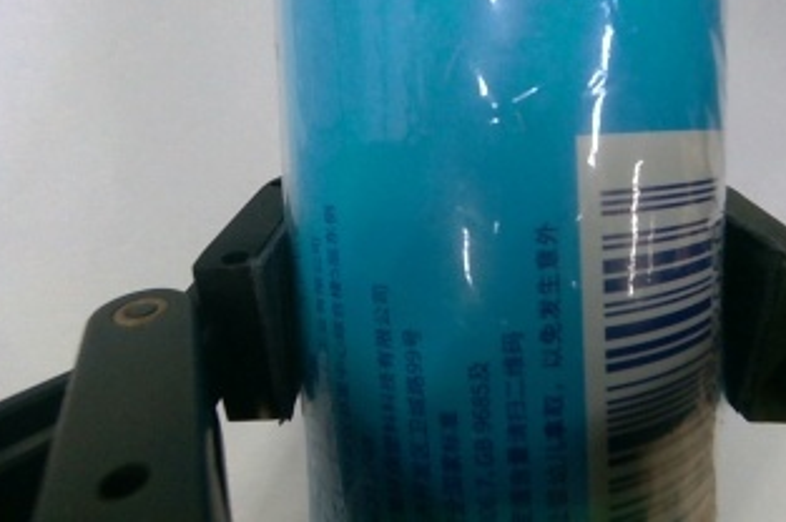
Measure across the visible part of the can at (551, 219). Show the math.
Actual size ≈ 5.9 cm
Endpoints: (292, 219), (719, 219)
Size in pixels = 719 - 292 = 427 px
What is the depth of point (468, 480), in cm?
6.8
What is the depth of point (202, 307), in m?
0.076
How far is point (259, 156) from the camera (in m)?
0.153
